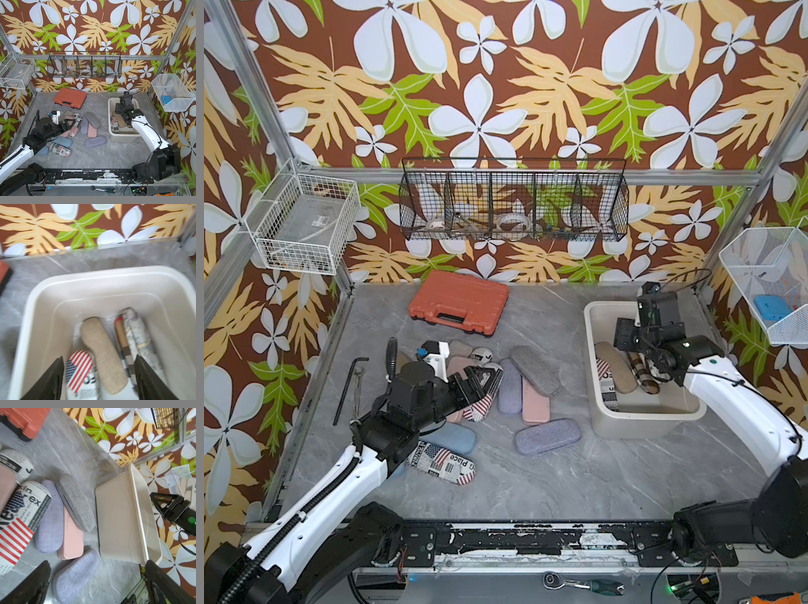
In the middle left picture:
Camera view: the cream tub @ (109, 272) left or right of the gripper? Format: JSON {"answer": "right"}
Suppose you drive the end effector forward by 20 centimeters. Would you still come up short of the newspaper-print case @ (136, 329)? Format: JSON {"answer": false}
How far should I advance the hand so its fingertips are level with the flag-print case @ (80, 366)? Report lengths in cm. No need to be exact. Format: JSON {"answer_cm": 8}
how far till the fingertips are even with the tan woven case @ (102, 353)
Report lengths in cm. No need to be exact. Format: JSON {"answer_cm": 11}
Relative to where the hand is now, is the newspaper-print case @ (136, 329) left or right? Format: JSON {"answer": "right"}
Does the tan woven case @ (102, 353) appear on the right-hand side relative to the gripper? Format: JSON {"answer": true}
